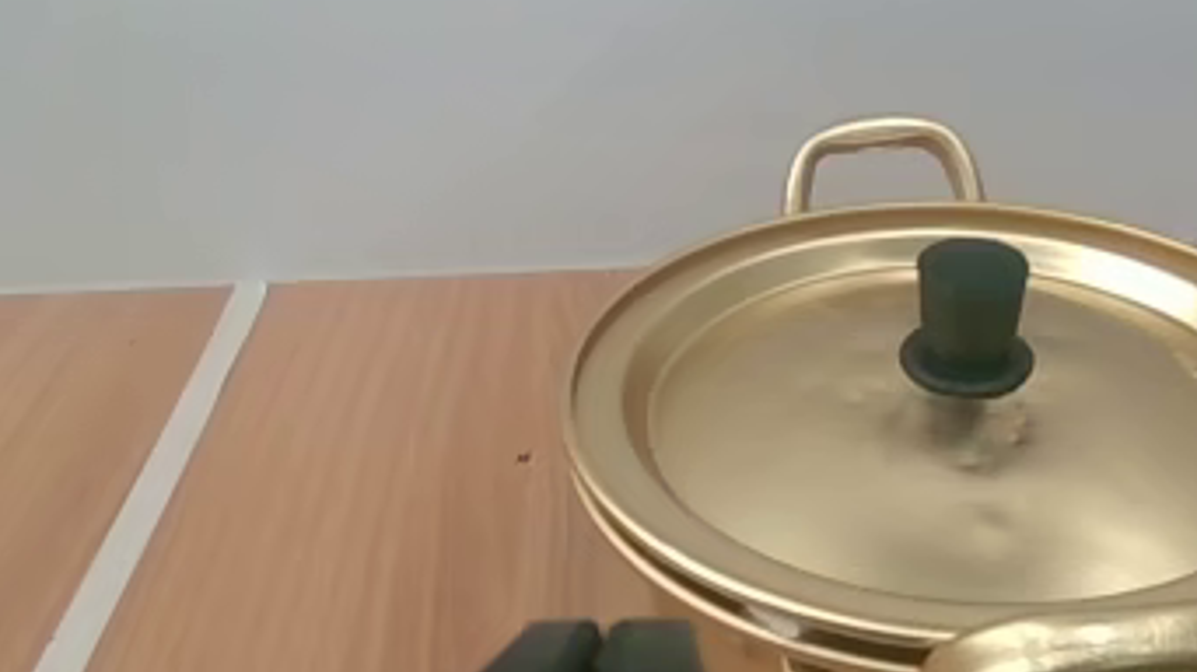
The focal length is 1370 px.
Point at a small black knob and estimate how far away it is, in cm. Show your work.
Pixel: (967, 355)
Opposite edges: (966, 239), (966, 397)
Span in the image = 397 - 239 = 158 px
True span ≈ 3.2 cm
Distance = focal length · true span / span in the image = 1370 · 3.2 / 158 = 27.7 cm
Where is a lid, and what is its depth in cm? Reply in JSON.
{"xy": [890, 425], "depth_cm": 27.4}
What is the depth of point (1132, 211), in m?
0.497
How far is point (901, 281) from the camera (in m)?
0.337
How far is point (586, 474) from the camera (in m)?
0.262
